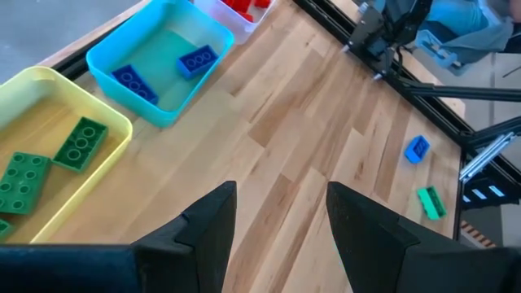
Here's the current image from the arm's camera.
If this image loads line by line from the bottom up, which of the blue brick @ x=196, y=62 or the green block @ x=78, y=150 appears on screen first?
the green block
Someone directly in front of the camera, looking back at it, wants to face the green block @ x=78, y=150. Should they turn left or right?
right
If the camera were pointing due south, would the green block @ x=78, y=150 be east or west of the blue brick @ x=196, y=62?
east
